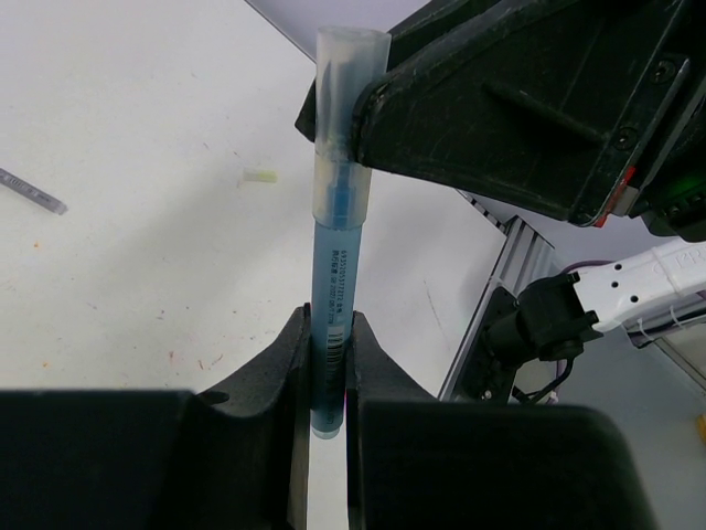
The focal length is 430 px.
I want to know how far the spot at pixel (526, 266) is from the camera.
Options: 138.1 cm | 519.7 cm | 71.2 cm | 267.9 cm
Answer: 71.2 cm
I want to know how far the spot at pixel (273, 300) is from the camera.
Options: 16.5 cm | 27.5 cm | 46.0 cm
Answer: 46.0 cm
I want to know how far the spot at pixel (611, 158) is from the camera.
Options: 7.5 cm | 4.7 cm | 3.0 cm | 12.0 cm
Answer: 12.0 cm
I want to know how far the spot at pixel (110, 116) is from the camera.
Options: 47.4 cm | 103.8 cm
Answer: 47.4 cm
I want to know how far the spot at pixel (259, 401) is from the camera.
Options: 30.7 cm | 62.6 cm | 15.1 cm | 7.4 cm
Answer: 7.4 cm
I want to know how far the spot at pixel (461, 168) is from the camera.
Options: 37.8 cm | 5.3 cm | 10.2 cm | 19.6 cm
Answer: 10.2 cm
